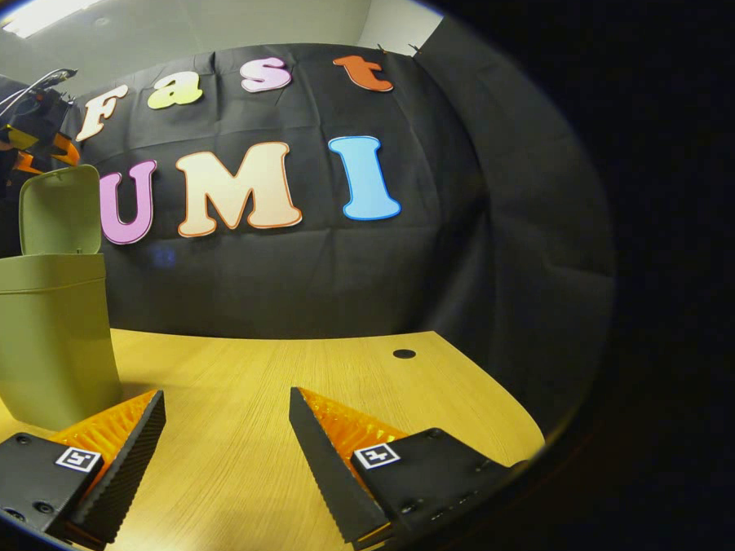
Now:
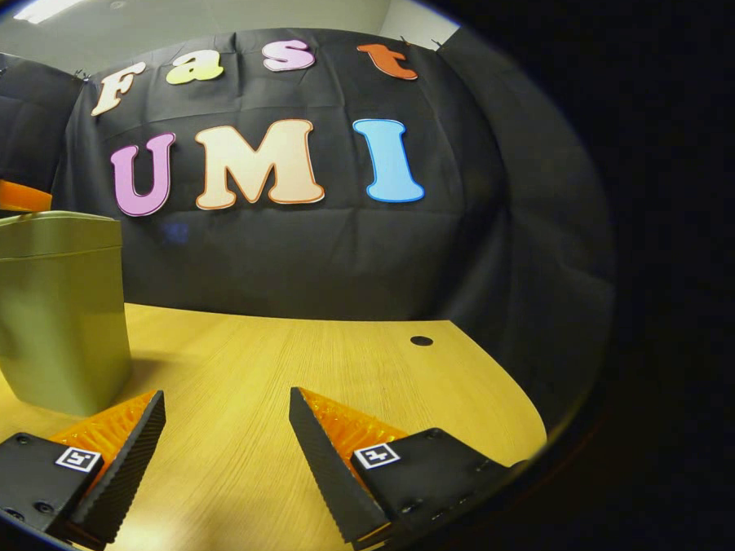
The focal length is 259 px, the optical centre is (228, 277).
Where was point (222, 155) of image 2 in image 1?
[202, 182]
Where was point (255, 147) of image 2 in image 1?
[234, 173]
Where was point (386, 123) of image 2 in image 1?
[361, 140]
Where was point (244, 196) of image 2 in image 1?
[224, 223]
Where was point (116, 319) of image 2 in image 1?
[103, 345]
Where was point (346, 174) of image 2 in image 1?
[322, 195]
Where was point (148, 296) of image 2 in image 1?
[134, 322]
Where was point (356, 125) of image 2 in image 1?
[332, 144]
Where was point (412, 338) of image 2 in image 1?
[395, 352]
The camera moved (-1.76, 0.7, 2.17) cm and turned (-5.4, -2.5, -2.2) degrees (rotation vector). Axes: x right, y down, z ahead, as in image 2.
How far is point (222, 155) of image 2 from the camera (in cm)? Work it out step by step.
Same point in image 1: (202, 182)
Lens distortion: too large to triangulate
Depth: about 70.0 cm
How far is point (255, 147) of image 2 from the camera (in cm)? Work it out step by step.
Same point in image 1: (234, 173)
Lens distortion: too large to triangulate
Depth: about 66.3 cm
